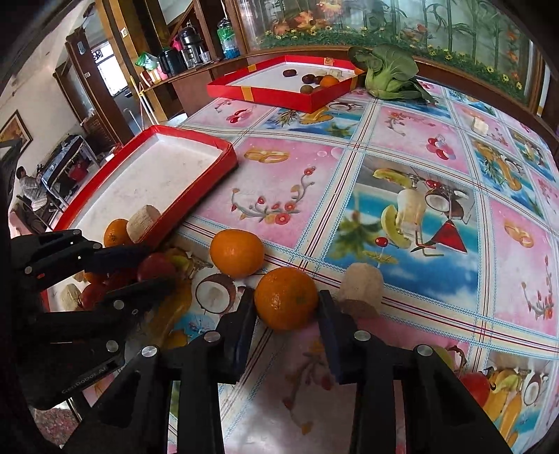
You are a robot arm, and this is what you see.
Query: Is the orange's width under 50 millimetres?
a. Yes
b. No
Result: a. Yes
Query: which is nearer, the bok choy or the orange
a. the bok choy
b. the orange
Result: b. the orange
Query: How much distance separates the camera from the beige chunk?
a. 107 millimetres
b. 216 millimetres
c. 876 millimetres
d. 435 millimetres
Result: a. 107 millimetres
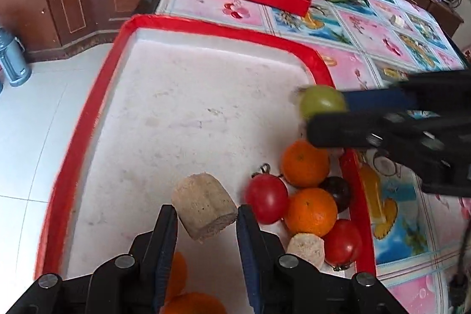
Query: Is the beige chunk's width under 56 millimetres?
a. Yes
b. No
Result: a. Yes
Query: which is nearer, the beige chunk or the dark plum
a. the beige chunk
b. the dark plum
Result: a. the beige chunk
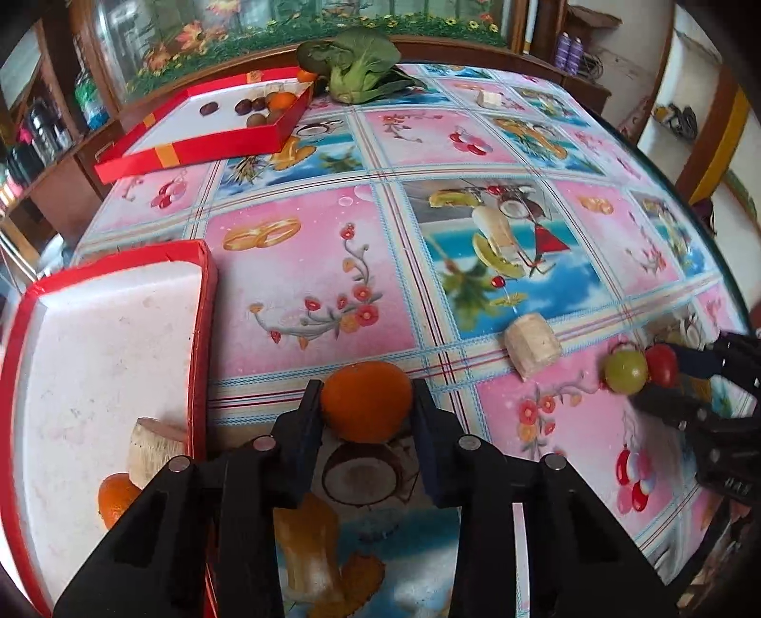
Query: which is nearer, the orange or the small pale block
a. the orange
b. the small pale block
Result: a. the orange
